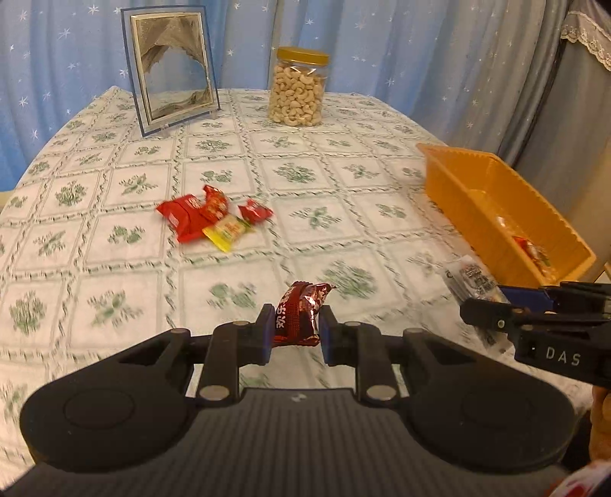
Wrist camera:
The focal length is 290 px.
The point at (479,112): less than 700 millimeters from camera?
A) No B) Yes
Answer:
A)
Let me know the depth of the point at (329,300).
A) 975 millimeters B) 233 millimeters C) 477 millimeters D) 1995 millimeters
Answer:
B)
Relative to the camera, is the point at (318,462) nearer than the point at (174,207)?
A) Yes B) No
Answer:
A)
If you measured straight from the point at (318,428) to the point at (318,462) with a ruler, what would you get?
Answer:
9 millimeters
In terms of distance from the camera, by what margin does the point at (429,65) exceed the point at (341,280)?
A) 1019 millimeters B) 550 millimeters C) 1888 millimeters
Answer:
B)
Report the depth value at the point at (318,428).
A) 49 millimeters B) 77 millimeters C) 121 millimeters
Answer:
A)
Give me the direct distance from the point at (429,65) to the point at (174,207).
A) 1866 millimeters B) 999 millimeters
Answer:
B)
